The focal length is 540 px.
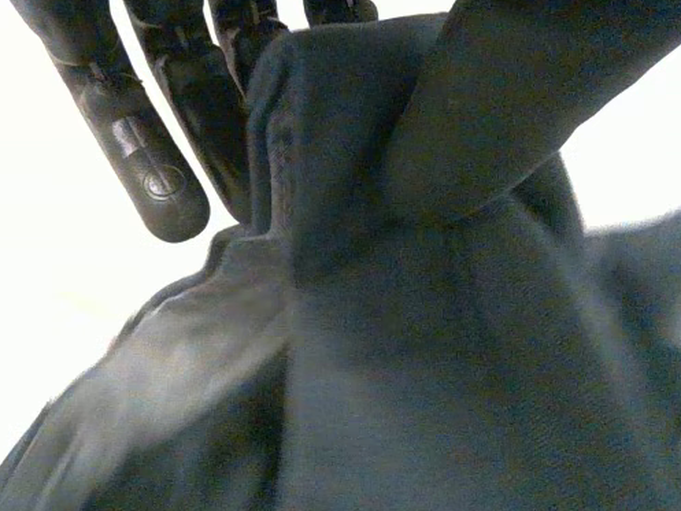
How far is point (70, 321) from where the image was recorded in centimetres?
52.0

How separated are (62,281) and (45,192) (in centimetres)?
8.7

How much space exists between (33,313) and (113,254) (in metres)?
0.095

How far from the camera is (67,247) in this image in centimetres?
50.1

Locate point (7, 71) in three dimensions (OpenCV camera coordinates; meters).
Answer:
(-0.293, -0.161, 0.449)

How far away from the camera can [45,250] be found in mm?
497

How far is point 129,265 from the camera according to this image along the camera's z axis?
1.703ft

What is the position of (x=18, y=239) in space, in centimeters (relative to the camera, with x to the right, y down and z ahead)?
(-30.2, -1.5, 48.8)

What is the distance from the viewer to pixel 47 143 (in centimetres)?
47.3

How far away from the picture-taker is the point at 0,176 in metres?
0.471

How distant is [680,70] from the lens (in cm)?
31.1

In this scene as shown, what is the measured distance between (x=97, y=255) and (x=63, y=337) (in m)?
0.085

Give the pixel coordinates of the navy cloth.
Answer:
(426, 377)

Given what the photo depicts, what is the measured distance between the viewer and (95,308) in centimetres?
52.3
